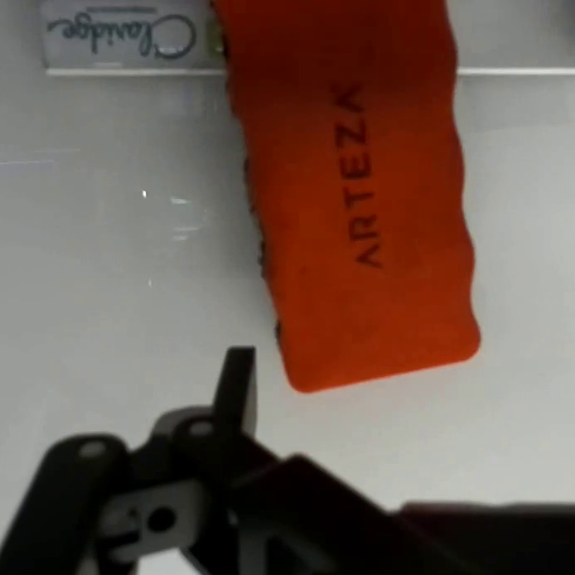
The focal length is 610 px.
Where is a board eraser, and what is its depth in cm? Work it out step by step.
Location: (341, 67)
Endpoints: (250, 198), (463, 162)
Span in pixels = sqrt((463 - 250)**2 + (198 - 162)**2) = 216 px
Actual span ~ 5.6 cm
Distance = focal length * actual span / span in pixels = 610 * 5.6 / 216 = 15.8 cm
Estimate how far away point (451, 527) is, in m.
0.090
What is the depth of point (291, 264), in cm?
15.7
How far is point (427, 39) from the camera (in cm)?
15.0
